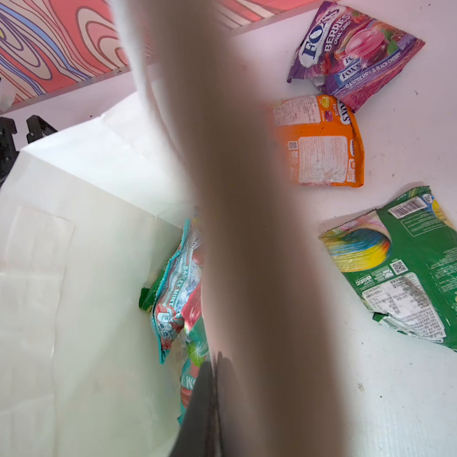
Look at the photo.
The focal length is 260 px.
Numbering the items starting from the image's left edge, which gets number 1, the green pouch at pixel (430, 273) or the purple pouch at pixel (354, 55)?
Options: the green pouch | the purple pouch
the purple pouch

Suppose the green pouch at pixel (430, 273) was accidentally set down in the orange pouch at pixel (320, 142)'s spot. To return it, should it go right or left in this view?
Options: right | left
right

Which side of the purple pouch at pixel (354, 55) would you tap to send it away from the middle of the picture, right or left?
Options: right | left
left

Scanning the photo from its left edge to its right, does the centre come before or after the orange pouch at pixel (320, 142)?
Options: before | after
before

